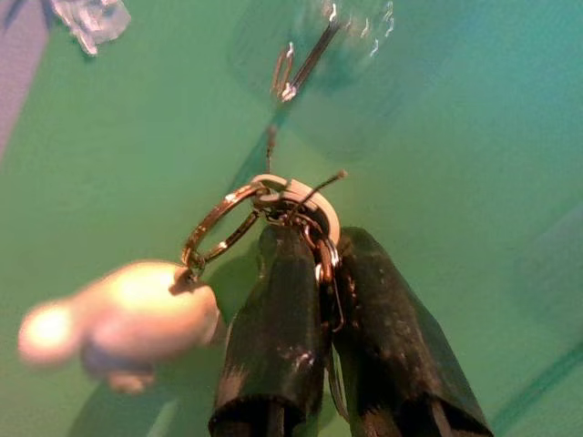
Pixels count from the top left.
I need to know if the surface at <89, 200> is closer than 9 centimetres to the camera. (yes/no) no
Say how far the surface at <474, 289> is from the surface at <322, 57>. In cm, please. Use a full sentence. The surface at <322, 57> lies at a distance from the surface at <474, 289> of about 7.3 centimetres.
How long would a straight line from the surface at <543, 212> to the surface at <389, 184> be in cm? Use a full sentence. The surface at <543, 212> and the surface at <389, 184> are 3.6 centimetres apart.
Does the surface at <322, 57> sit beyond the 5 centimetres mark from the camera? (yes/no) yes
